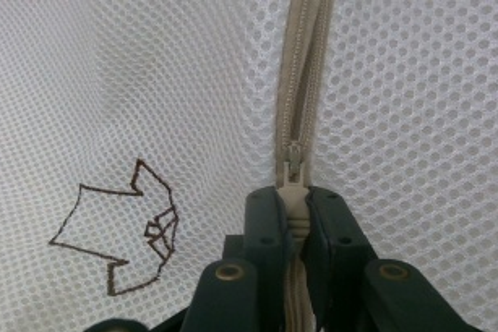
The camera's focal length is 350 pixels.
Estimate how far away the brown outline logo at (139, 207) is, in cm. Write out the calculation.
Real span ≈ 4.8 cm
Edges: (97, 257), (163, 181)
Span in the image = √((163 − 97)² + (257 − 181)²) = 101 px
Distance = focal length × real span / span in the image = 350 × 4.8 / 101 = 16.6 cm
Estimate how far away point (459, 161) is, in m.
0.10
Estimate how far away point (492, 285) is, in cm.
9.9
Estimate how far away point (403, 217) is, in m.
0.10
